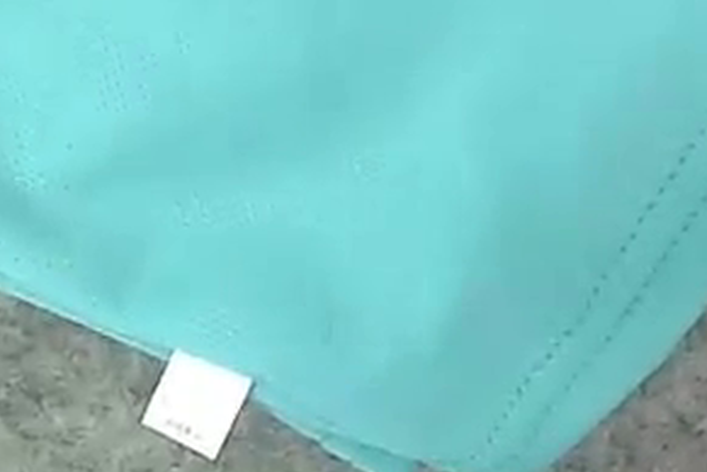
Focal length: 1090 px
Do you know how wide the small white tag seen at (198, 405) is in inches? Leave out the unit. 0.6
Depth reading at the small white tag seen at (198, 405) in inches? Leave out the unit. 7.9
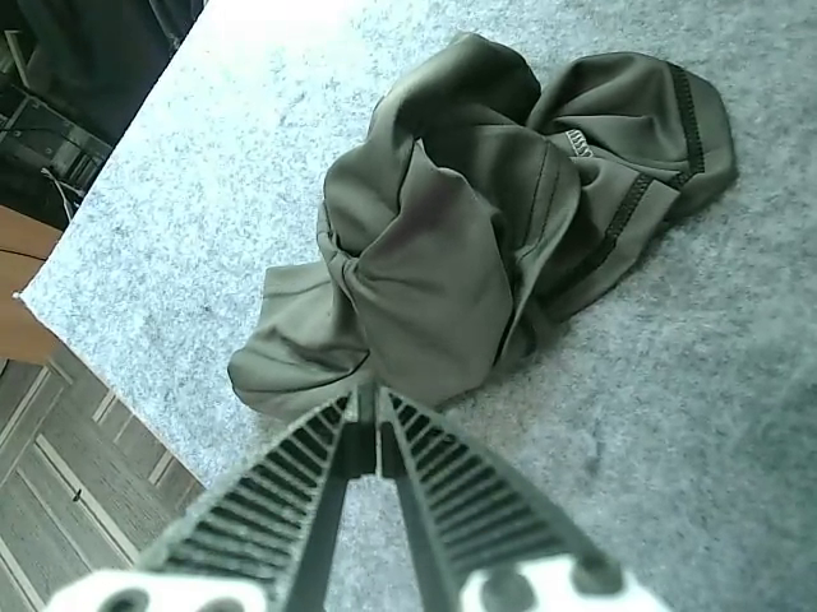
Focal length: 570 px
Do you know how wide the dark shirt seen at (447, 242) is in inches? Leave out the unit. 4.5
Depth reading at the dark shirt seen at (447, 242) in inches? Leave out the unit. 8.6
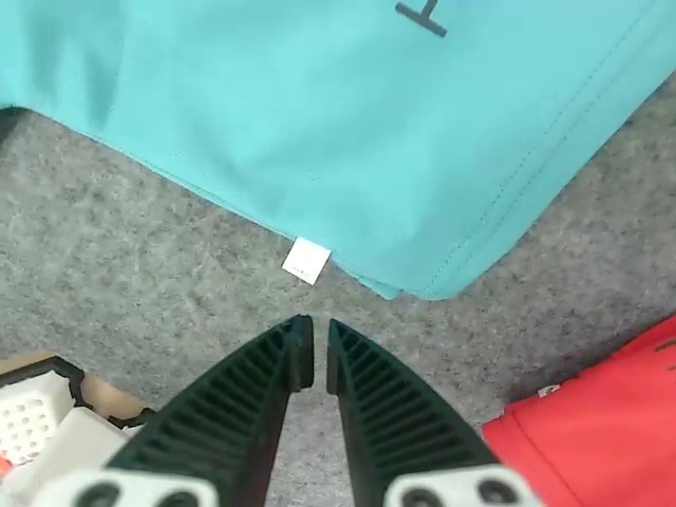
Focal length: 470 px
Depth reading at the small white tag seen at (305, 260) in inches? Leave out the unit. 8.0
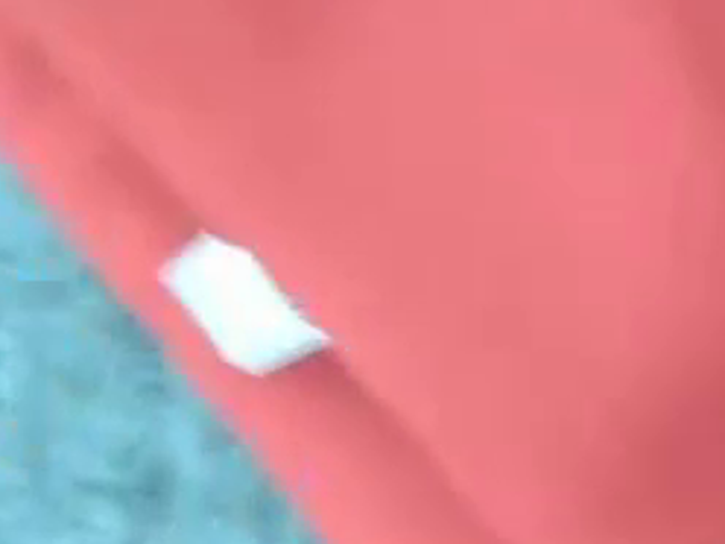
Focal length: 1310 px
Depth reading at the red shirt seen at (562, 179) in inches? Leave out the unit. 6.7
